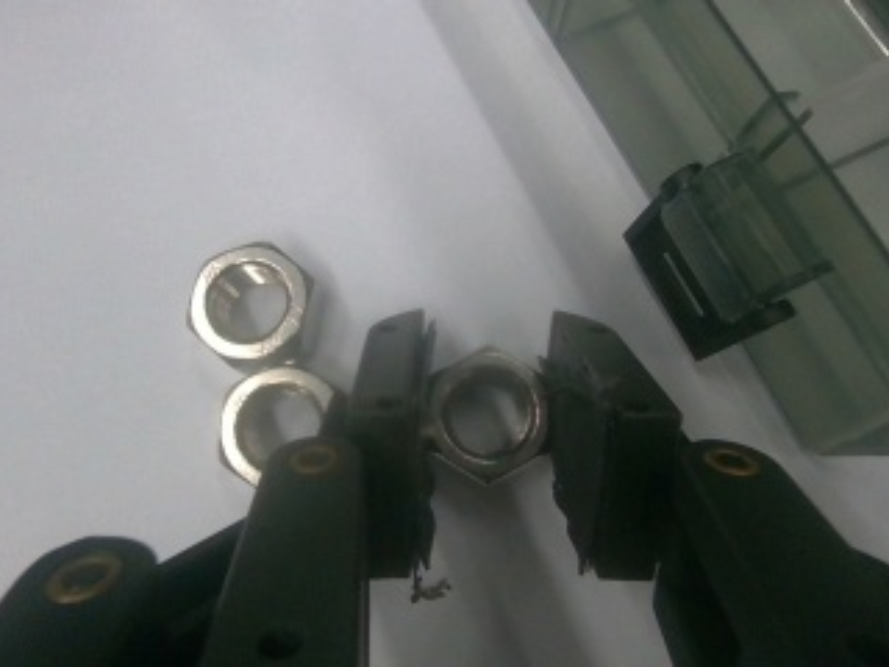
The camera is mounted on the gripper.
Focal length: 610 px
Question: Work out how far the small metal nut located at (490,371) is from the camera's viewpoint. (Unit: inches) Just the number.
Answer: 3.6

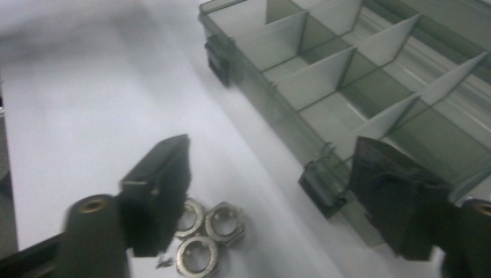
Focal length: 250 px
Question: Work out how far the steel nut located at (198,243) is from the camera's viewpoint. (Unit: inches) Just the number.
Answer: 5.2

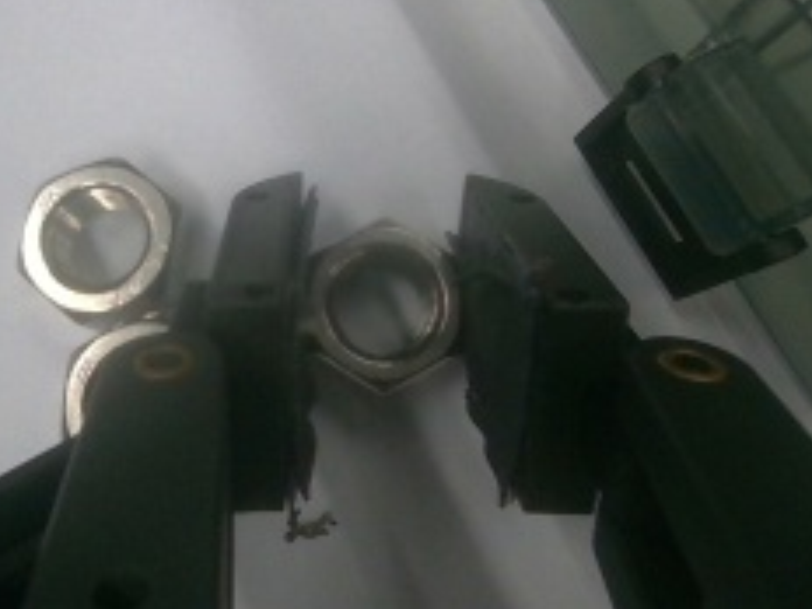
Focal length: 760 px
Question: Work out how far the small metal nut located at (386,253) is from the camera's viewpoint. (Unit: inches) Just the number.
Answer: 3.6

